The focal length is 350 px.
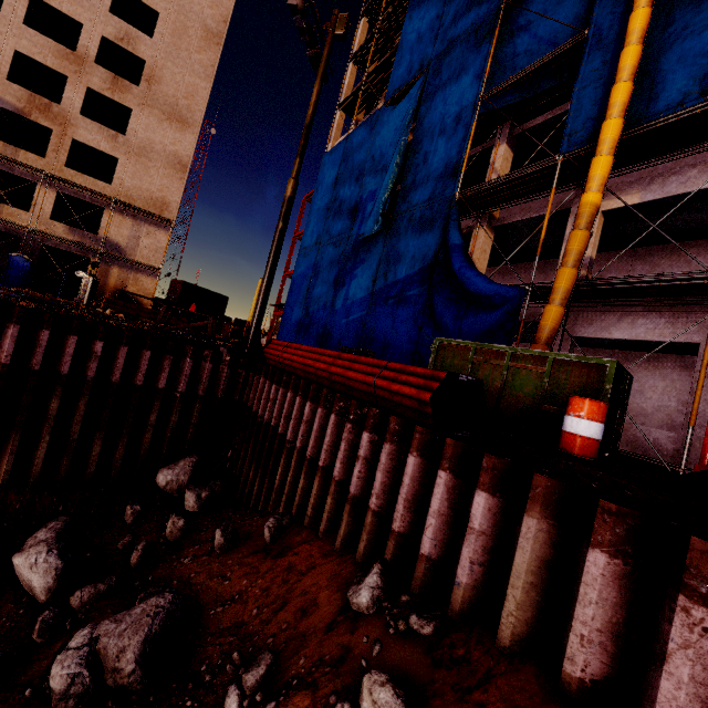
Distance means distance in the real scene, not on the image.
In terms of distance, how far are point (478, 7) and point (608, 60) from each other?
8.99 metres

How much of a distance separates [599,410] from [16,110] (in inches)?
1460

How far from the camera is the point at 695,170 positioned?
30.2 feet

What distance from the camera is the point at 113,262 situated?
2777 centimetres

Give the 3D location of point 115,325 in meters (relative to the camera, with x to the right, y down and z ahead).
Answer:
(-6.82, -0.81, 10.13)

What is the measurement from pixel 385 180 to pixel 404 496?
55.7ft

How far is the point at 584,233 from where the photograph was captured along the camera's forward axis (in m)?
8.36

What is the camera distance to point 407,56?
64.8 feet

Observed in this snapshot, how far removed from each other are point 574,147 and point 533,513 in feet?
36.8

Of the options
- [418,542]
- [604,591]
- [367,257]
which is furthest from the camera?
[367,257]

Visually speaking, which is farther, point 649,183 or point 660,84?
point 649,183

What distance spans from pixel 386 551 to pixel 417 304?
36.5ft

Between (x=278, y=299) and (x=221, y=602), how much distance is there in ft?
105

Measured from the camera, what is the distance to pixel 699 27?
8156 mm

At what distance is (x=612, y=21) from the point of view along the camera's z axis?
10000 mm

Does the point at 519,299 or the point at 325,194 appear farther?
the point at 325,194

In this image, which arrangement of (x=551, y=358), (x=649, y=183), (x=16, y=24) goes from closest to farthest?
1. (x=551, y=358)
2. (x=649, y=183)
3. (x=16, y=24)

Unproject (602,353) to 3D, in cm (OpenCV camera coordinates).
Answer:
(959, -2, 1366)

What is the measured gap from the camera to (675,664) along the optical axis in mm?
2076

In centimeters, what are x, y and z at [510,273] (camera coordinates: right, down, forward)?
(794, -407, 1795)

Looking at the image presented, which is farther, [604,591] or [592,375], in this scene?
[592,375]

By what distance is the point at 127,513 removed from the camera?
8.09 meters

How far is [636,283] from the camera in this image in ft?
27.6
